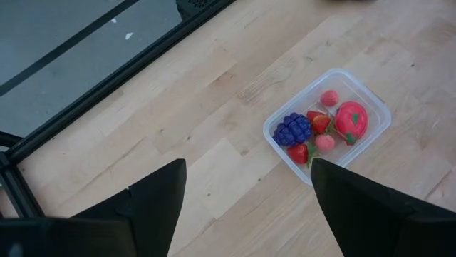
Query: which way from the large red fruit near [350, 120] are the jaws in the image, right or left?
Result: left
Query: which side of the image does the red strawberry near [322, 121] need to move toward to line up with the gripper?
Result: left
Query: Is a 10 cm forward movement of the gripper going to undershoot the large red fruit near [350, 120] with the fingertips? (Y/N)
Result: Y
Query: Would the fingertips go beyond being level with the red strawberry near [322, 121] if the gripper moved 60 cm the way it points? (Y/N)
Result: Y
